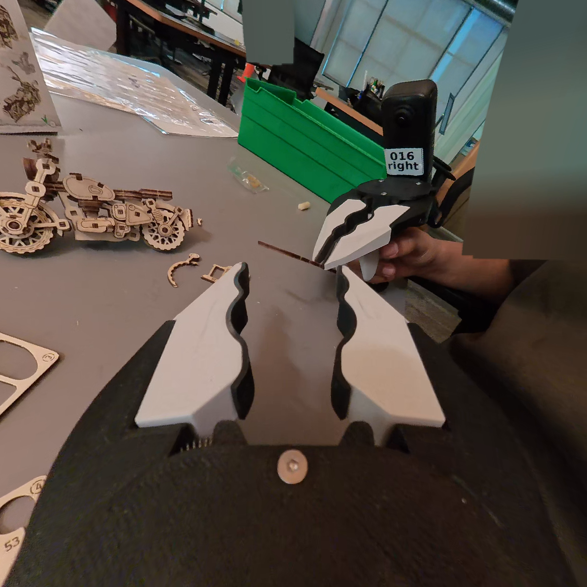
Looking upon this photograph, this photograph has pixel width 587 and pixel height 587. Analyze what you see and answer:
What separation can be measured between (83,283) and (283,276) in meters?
0.17

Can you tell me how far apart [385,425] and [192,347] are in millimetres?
60

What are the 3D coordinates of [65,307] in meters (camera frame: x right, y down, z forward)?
(-0.142, 0.008, 0.163)

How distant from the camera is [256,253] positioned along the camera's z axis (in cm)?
28.3

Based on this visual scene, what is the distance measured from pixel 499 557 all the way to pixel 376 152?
25.80 inches

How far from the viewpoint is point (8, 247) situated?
0.16m

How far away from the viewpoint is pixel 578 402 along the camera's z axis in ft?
0.53

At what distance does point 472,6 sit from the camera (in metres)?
4.25

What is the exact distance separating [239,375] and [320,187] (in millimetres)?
460

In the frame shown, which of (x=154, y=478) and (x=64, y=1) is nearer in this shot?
(x=154, y=478)

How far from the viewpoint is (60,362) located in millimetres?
143

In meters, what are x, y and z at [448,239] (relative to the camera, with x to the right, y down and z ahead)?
(2.157, -0.765, 3.543)

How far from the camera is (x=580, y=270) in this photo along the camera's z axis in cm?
20.7

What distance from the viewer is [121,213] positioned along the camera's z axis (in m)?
0.20

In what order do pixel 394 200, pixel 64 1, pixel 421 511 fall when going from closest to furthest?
pixel 421 511
pixel 394 200
pixel 64 1

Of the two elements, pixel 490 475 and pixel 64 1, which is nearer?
pixel 490 475

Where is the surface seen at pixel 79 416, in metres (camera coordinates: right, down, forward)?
(-0.106, 0.061, 0.130)

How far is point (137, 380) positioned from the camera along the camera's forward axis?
7.2cm

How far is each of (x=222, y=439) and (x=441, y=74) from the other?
703.8 centimetres

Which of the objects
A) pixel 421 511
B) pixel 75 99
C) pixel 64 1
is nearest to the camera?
pixel 421 511

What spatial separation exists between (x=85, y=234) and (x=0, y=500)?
15.4 centimetres

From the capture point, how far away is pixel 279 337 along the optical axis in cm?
21.7
